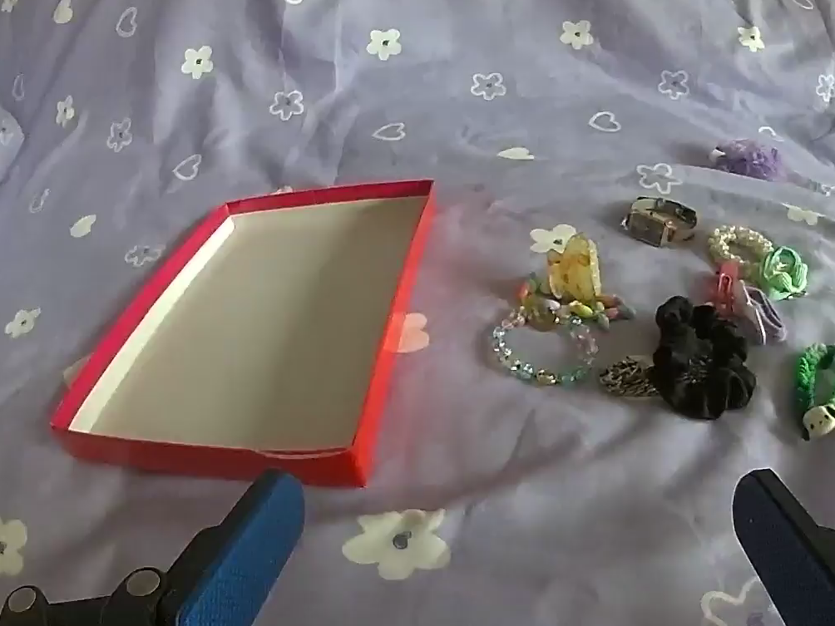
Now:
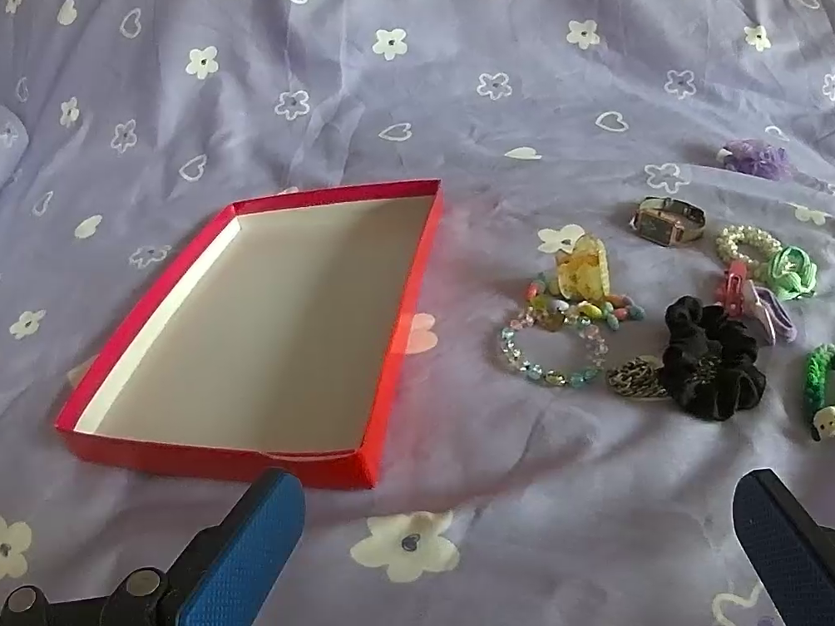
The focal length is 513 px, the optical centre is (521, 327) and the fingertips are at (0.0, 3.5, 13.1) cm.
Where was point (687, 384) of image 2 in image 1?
[677, 383]
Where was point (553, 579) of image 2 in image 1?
[545, 576]
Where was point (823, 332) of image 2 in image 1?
[814, 332]
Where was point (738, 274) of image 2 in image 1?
[729, 274]
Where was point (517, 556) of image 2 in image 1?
[510, 554]
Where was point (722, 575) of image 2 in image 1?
[711, 573]
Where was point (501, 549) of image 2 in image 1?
[494, 546]
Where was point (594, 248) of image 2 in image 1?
[585, 248]
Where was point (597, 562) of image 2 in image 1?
[589, 559]
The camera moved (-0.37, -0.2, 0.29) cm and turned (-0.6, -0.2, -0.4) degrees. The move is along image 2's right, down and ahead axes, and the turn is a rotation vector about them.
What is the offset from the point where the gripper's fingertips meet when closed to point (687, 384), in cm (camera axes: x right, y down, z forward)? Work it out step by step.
In image 1: (677, 383)
Lens distortion: small
Without the rotation = (677, 383) rotated by (0.6, 0.2, 0.4) degrees = (678, 379)
Shift in x = 678 - 687 = -9 px, too small to triangulate
Depth ~ 24.5 cm
Right of the camera ~ 8.3 cm
Down from the camera ~ 2.8 cm
Offset = (right, down, depth) - fingertips = (8.3, 2.8, 24.5) - (0.0, 3.5, 13.1) = (8.3, -0.7, 11.4) cm
Between the fingers? no
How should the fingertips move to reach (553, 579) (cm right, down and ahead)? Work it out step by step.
In image 1: (545, 576)
Lens distortion: too large to triangulate
Depth ~ 17.3 cm
Right of the camera ~ 1.2 cm
Down from the camera ~ 9.3 cm
Offset = (right, down, depth) - fingertips = (1.2, 9.3, 17.3) - (0.0, 3.5, 13.1) = (1.2, 5.8, 4.2) cm
Between the fingers? no
